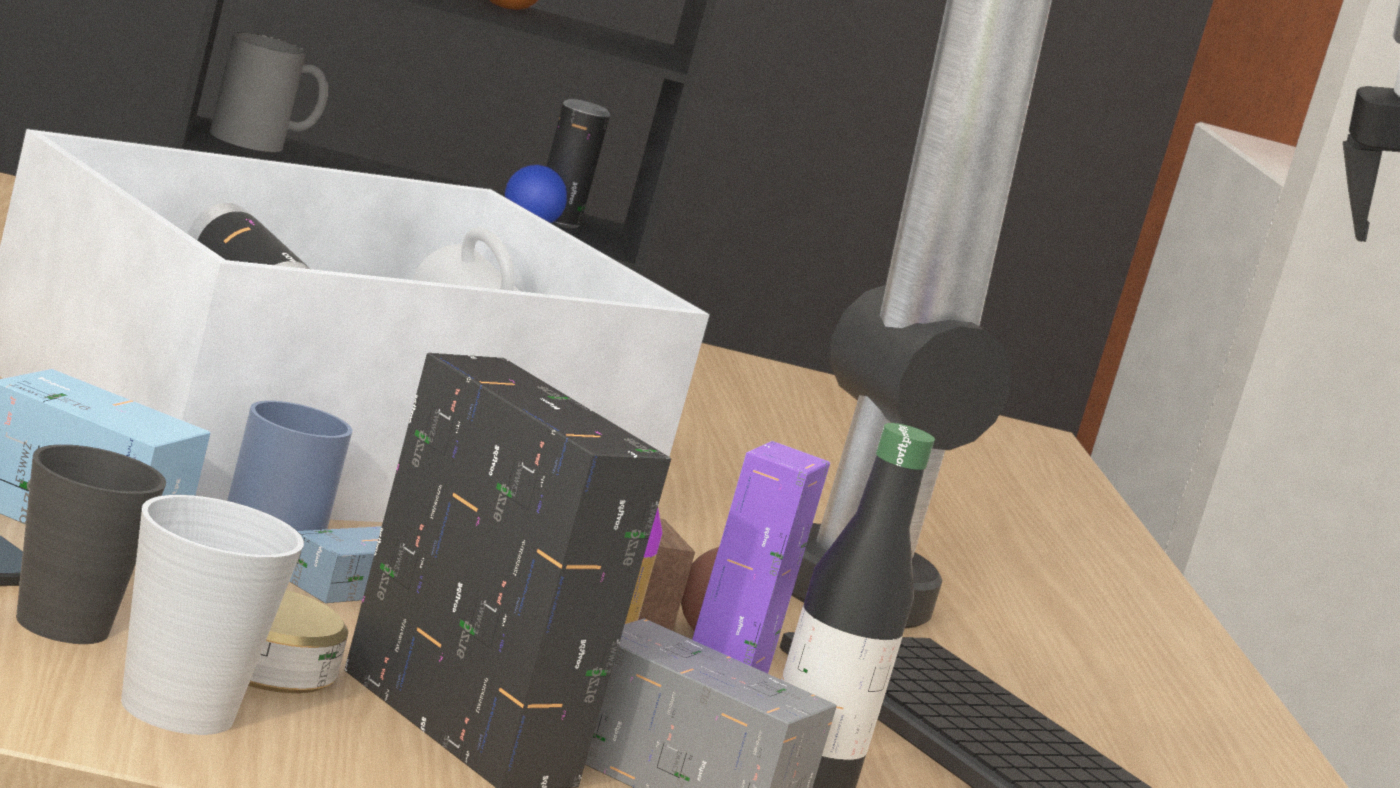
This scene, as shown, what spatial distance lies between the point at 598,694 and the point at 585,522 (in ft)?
0.37

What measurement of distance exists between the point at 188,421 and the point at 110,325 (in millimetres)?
122

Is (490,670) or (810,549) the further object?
(810,549)

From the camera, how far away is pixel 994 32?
6.992ft

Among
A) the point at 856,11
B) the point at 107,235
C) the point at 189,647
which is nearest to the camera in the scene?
the point at 189,647

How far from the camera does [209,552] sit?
165.0 centimetres

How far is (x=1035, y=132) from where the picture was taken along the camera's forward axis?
479.0 centimetres

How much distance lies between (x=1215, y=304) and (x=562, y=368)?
1493 millimetres

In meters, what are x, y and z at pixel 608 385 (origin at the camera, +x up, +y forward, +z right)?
(0.006, 2.216, -0.064)

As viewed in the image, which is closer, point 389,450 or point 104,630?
point 104,630

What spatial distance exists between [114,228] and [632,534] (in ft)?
1.83

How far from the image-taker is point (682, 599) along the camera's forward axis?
207.3 centimetres

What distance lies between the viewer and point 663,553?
2050 mm

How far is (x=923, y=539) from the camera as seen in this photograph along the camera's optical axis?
2482mm

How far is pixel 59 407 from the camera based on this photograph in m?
1.92

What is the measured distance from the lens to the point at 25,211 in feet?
7.26

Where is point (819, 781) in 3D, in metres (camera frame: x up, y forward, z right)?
(-0.223, 1.814, 0.069)

